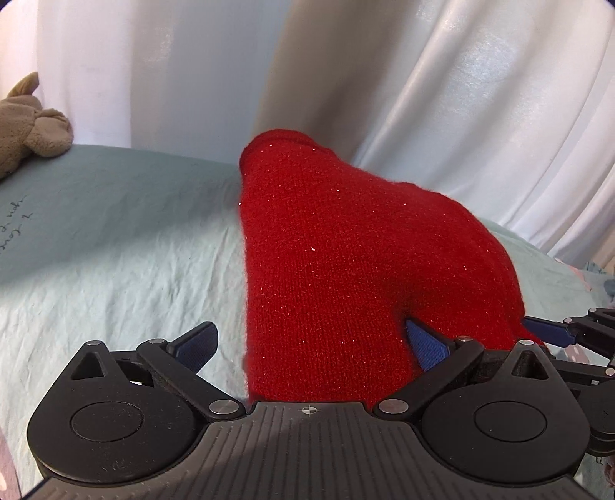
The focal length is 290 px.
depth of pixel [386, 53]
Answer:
Approximately 28.3 cm.
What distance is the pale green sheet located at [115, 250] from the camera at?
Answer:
Approximately 20.1 cm.
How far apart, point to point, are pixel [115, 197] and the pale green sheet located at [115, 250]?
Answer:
Approximately 7.8 cm.
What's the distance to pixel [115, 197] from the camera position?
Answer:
Approximately 24.2 cm.
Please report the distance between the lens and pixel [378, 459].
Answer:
Approximately 4.4 cm.
